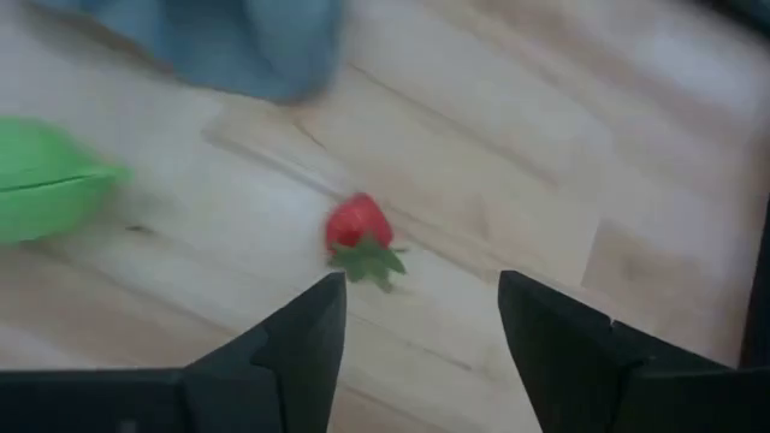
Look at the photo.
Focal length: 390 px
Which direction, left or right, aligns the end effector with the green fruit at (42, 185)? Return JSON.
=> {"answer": "left"}
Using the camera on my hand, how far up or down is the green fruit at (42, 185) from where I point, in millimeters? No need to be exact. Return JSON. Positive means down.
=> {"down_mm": -18}
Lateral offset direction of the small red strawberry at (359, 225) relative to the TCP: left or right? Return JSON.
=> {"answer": "left"}
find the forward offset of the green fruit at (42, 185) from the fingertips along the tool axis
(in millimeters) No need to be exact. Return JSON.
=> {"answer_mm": 41}
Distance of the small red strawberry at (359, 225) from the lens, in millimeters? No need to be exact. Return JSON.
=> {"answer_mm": 184}
